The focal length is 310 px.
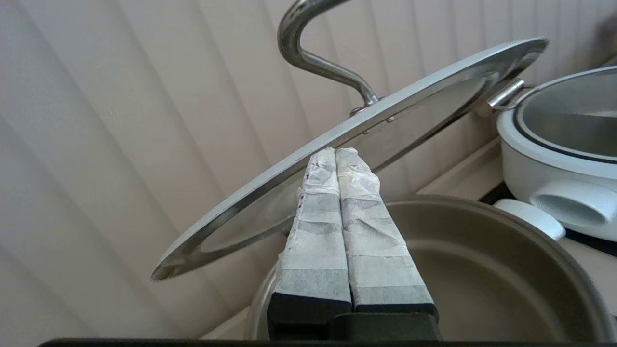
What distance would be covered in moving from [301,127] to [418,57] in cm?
20.9

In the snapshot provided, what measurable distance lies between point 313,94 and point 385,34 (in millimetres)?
133

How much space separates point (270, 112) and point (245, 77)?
0.051 metres

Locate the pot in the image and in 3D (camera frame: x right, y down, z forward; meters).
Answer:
(481, 250), at (0.199, 0.084, 0.360)

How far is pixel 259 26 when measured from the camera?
34.0 cm

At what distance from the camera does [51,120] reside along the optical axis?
286 millimetres

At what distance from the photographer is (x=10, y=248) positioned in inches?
12.27

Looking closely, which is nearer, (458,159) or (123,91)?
(123,91)

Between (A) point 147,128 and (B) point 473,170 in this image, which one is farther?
(B) point 473,170

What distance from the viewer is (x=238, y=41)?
33.6cm

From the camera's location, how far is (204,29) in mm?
317

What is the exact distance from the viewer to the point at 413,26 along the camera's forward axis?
438 mm

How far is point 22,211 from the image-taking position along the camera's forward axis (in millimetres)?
304

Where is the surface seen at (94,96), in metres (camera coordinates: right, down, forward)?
(-0.204, -0.077, 0.295)

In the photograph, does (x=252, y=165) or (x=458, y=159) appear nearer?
(x=252, y=165)

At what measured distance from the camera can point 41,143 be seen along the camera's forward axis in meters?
0.289

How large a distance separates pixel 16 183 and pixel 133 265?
14.8cm

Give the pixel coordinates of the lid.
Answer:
(241,206)

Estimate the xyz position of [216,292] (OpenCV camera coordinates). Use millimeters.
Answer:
(-133, 162, 444)
